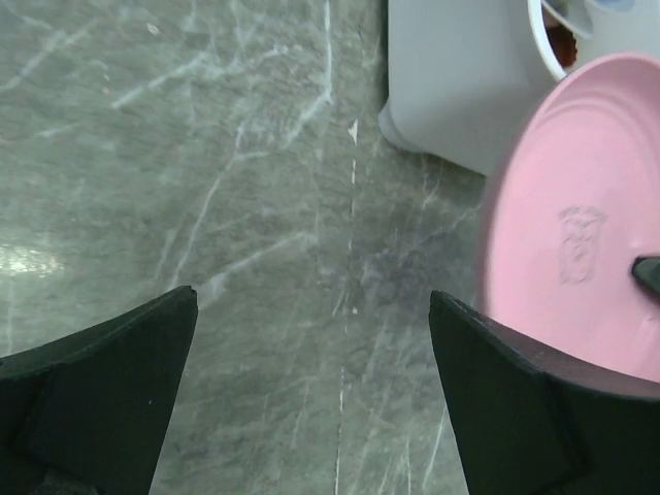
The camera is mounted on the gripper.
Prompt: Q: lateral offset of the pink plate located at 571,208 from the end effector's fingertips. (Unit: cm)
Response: right by 13.8 centimetres

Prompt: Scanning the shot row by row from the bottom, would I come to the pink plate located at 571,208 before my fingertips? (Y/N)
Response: N

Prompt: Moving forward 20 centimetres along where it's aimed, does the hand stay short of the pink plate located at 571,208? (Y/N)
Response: N

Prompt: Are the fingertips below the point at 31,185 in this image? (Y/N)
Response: Y

